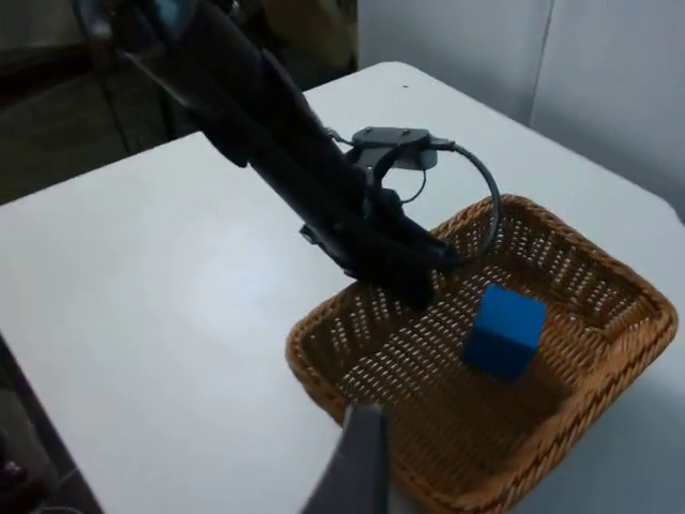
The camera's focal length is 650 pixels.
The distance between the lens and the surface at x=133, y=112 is 2.326m.
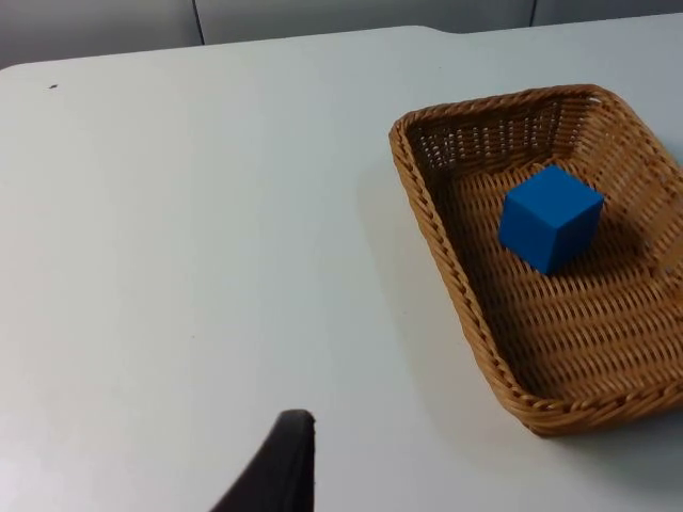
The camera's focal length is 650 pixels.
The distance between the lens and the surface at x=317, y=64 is 0.729m.
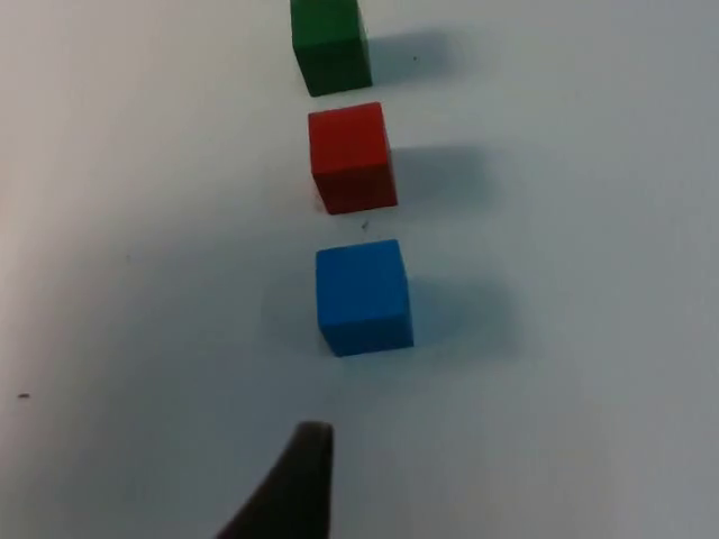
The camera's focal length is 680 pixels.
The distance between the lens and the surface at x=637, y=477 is 0.357m.
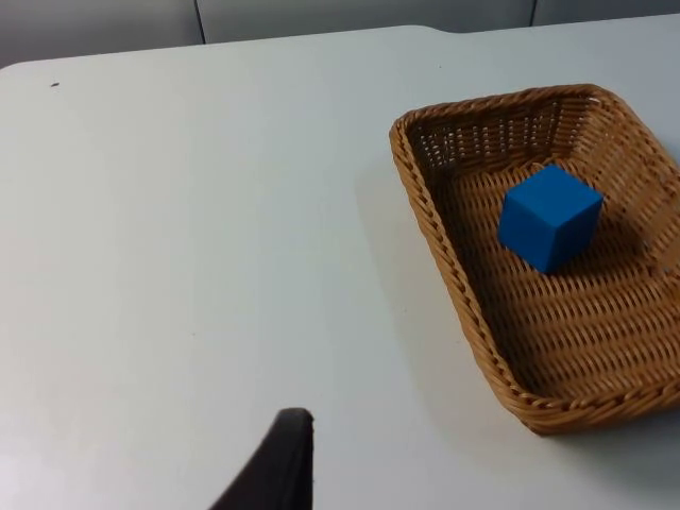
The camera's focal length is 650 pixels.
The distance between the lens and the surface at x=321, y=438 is 0.429m.
